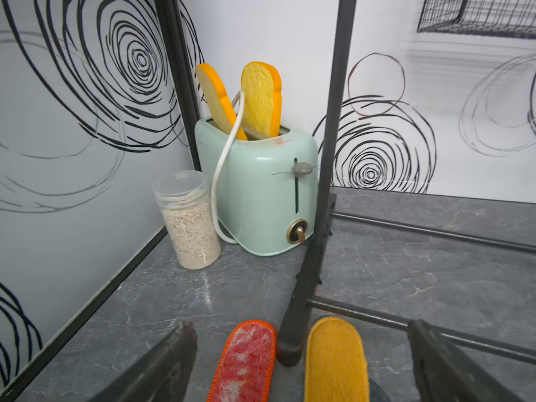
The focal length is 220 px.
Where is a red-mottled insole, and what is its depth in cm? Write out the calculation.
Pixel: (247, 362)
Edge pixels: (220, 358), (273, 368)
Apparent size = √((273 - 220)² + (368 - 358)²) = 54 px
Physical size ≈ 5.6 cm
Depth = focal length · physical size / apparent size = 220 · 5.6 / 54 = 22.8 cm
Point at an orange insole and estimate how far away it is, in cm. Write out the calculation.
Pixel: (335, 362)
Edge pixels: (305, 359), (365, 359)
Apparent size = 365 - 305 = 60 px
Physical size ≈ 6.3 cm
Depth = focal length · physical size / apparent size = 220 · 6.3 / 60 = 23.1 cm
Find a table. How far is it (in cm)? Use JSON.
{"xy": [148, 299], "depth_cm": 29.2}
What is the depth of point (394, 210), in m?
0.47
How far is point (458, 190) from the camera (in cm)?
56.5
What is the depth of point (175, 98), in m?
0.49
